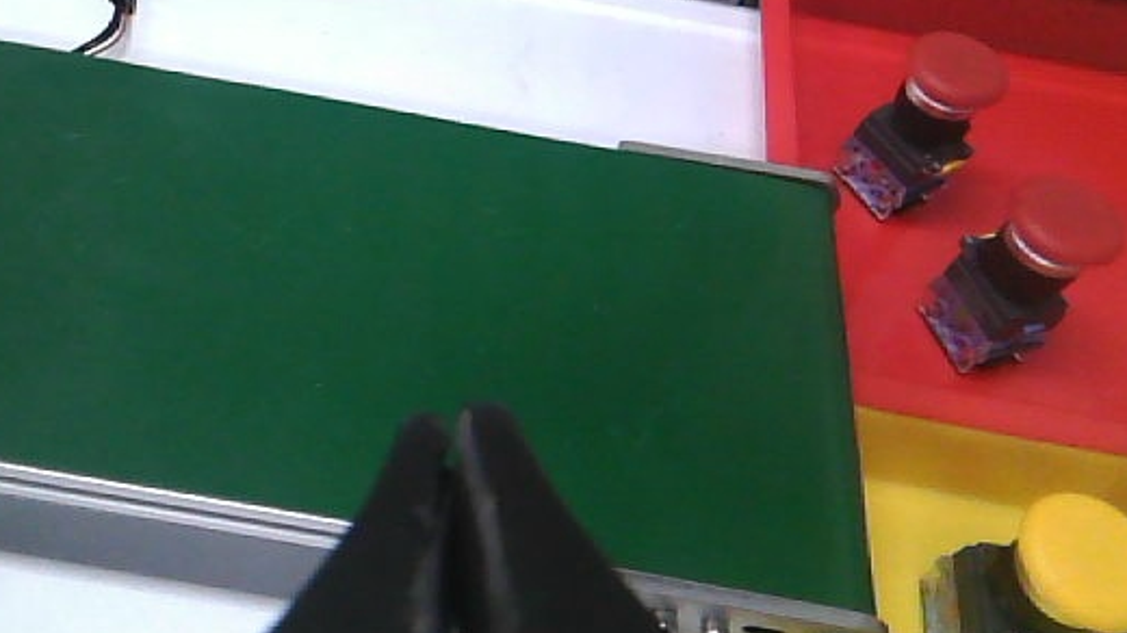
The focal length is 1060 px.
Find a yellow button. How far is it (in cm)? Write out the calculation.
Position in the image: (1084, 553)
Endpoints: (1082, 495), (1082, 627)
Size in pixels = 627 − 495 = 132 px
Actual size ≈ 3.6 cm
Depth = focal length × actual size / size in pixels = 1060 × 3.6 / 132 = 28.9 cm
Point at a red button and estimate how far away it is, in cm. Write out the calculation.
Position in the image: (954, 66)
Endpoints: (911, 72), (1006, 72)
Size in pixels = 1006 − 911 = 95 px
Actual size ≈ 3.5 cm
Depth = focal length × actual size / size in pixels = 1060 × 3.5 / 95 = 39.1 cm
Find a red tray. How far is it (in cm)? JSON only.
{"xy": [848, 5], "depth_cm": 52.1}
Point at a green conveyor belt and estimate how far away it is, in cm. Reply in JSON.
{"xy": [44, 259], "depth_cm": 32.5}
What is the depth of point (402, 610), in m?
0.076
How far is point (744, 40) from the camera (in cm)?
52.0
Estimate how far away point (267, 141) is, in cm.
36.1
